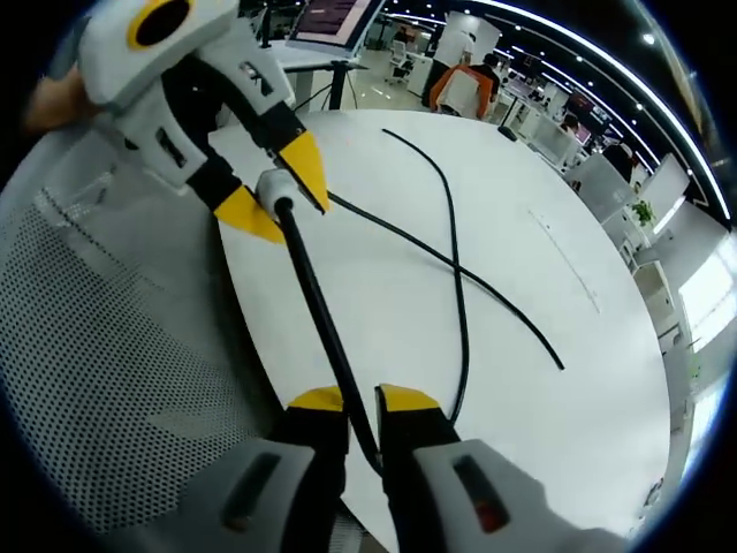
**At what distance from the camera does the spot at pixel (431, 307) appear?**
It's roughly 26.8cm from the lens.

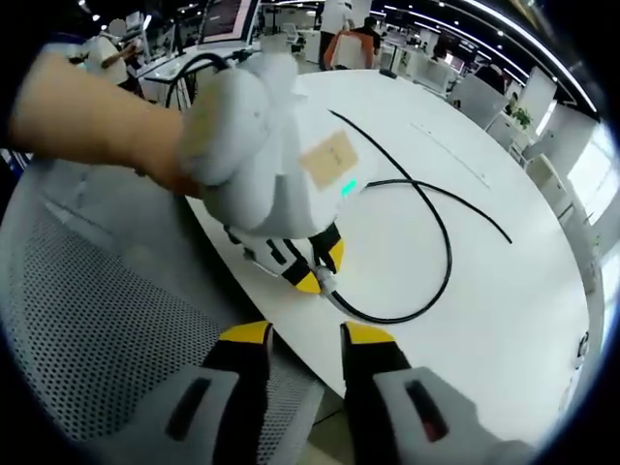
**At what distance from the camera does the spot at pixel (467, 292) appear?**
It's roughly 24.1cm from the lens.

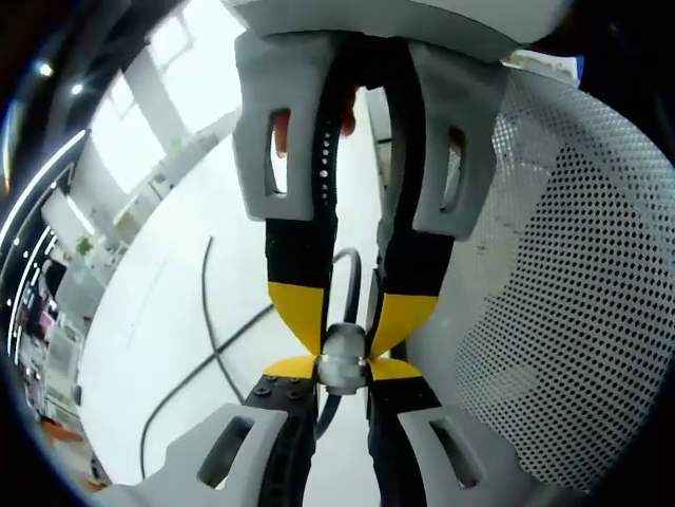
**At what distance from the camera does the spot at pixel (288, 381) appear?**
It's roughly 7.8cm from the lens.

